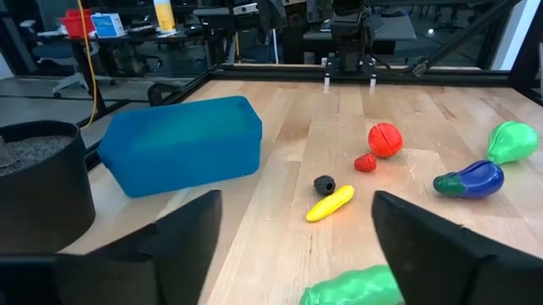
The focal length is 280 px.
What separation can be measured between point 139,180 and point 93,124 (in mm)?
2749

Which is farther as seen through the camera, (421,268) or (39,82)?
(39,82)

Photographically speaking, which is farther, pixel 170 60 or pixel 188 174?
pixel 170 60

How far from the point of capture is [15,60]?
12.005 feet

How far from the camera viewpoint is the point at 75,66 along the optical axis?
3.513m

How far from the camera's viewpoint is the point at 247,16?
1.281ft

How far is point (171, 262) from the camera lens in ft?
0.214

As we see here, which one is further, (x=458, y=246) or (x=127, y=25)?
(x=127, y=25)

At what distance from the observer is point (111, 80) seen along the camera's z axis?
11.632ft

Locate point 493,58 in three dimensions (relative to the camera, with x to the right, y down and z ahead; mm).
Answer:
(2324, -1031, 2875)

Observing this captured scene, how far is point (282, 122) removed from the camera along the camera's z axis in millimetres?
489

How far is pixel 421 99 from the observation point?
553mm

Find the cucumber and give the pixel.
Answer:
[356, 287]

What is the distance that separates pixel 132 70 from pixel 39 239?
3.867 meters

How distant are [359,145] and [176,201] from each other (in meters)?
0.267

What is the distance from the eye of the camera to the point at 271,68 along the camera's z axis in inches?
29.34

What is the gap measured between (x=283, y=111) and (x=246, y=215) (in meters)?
0.285

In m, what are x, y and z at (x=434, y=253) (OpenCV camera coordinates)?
(0.042, 0.026, 0.071)
